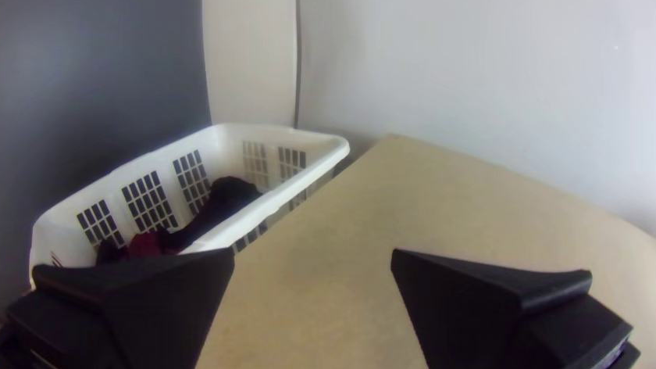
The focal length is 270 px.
Operator: how far away is point x=524, y=118 from the camera in this shot
In cm, please.
Robot: 49.7
Operator: Who's farther from the camera here, point x=82, y=180 or point x=301, y=202?
Robot: point x=82, y=180
Operator: Roughly how much farther back than point x=452, y=287 is point x=390, y=69, in cm?
Robot: 56.8
